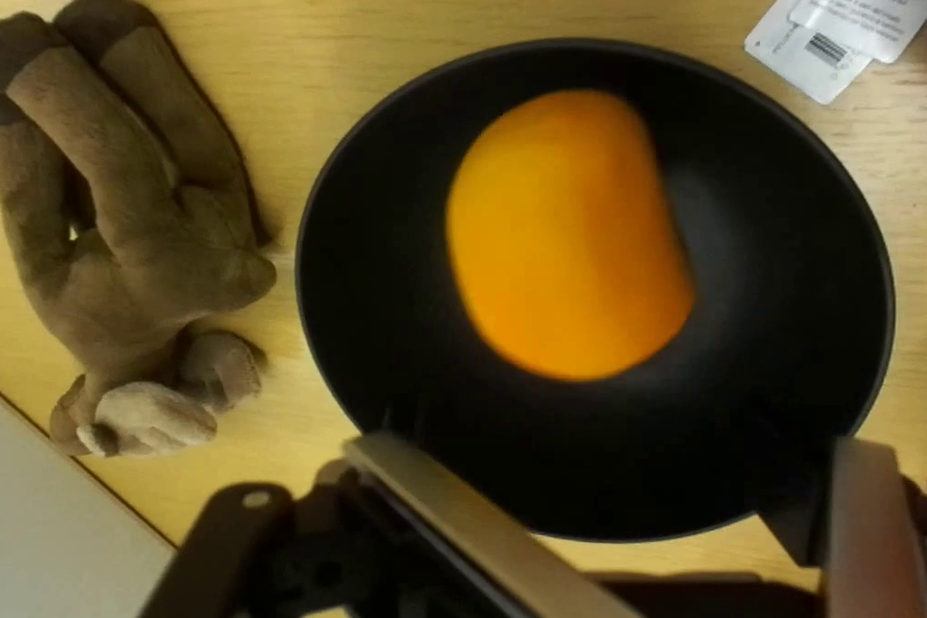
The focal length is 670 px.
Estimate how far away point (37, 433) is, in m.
0.42
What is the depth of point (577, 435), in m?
0.27
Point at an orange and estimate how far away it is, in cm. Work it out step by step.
Position in the image: (570, 237)
Endpoints: (522, 104), (600, 377)
Size in the image = sqrt((600 - 522)^2 + (377 - 104)^2) = 284 px
True size ≈ 7.4 cm
Depth = focal length * true size / size in the image = 670 * 7.4 / 284 = 17.5 cm
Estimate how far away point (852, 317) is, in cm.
18.1
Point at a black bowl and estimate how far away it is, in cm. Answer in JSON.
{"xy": [790, 364], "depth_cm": 21.2}
